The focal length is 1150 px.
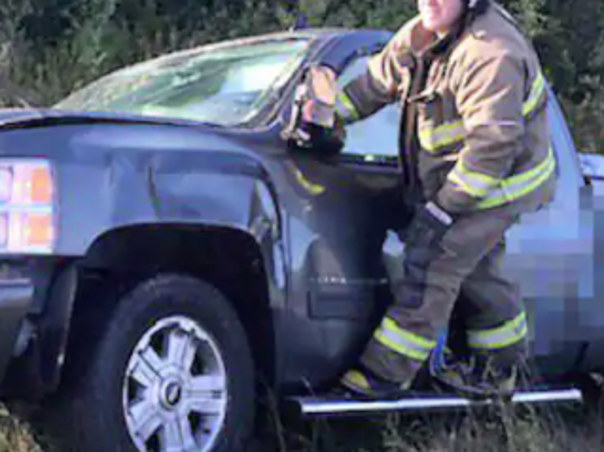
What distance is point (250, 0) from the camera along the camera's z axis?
57.1 feet

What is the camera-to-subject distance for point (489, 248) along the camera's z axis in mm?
4286

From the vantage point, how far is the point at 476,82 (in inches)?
164

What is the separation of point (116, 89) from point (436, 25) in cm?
148

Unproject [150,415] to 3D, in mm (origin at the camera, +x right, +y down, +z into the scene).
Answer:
(-472, 591, 3565)

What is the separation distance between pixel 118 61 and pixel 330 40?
442 inches

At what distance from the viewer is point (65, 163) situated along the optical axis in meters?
3.30

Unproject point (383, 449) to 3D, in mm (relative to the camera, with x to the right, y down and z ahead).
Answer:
(310, 867, 4543)

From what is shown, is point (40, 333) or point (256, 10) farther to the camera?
point (256, 10)

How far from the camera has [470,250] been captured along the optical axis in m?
4.18

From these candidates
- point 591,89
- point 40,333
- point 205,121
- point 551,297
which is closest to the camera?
point 40,333

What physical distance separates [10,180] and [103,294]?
21.3 inches

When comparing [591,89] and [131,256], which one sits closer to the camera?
[131,256]

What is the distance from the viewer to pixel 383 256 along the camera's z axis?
4.29 m

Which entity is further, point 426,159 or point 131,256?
point 426,159

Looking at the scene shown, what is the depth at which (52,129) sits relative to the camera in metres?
3.37

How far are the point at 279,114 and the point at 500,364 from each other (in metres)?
1.33

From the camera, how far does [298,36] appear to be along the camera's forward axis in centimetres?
464

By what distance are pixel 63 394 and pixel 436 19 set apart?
6.40ft

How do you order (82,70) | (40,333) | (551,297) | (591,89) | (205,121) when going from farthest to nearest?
(591,89), (82,70), (551,297), (205,121), (40,333)

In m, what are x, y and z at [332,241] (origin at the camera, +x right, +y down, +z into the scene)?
(0.10, 0.05, 4.10)

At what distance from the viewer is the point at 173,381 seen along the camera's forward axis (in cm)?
359

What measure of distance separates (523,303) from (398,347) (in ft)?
2.93
